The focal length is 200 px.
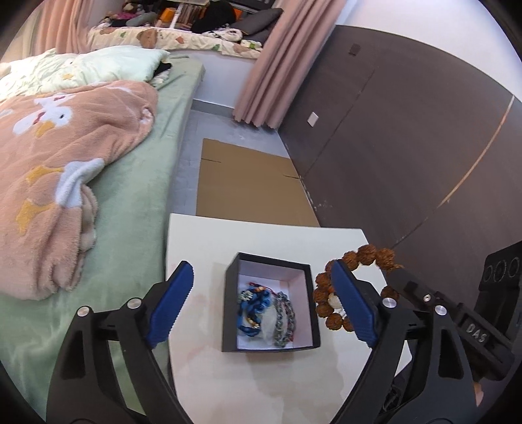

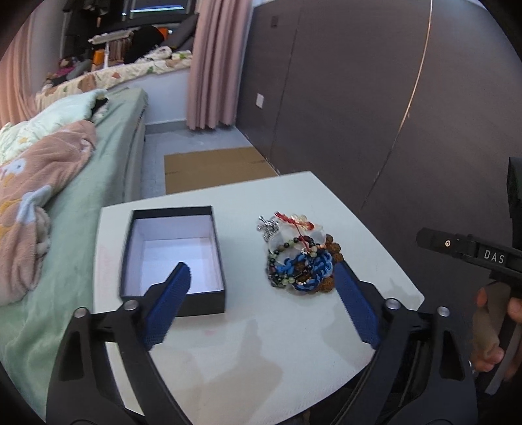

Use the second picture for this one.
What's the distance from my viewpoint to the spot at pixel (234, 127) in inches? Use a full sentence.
The distance between the lens and the spot at pixel (234, 127) is 71.4 in.

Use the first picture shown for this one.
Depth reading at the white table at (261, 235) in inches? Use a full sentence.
The white table at (261, 235) is at a depth of 13.6 in.

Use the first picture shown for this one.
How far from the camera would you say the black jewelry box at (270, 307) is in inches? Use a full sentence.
The z-distance from the camera to the black jewelry box at (270, 307) is 9.4 in.

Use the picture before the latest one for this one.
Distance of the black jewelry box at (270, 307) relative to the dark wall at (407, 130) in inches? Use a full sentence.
As the crow flies, the dark wall at (407, 130) to the black jewelry box at (270, 307) is 35.5 in.

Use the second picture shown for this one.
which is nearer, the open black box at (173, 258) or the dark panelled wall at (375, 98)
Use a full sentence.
Comparing the open black box at (173, 258) and the dark panelled wall at (375, 98), the smaller distance from the camera belongs to the open black box.

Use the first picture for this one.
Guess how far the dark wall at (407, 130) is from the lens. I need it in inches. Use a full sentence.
Along the camera's viewing axis, the dark wall at (407, 130) is 26.2 in out.

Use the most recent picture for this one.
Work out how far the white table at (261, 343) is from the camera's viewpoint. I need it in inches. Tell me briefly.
The depth of the white table at (261, 343) is 7.3 in.

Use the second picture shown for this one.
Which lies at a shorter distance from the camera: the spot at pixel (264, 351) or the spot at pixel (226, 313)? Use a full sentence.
Comparing the spot at pixel (264, 351) and the spot at pixel (226, 313), the smaller distance from the camera belongs to the spot at pixel (264, 351).

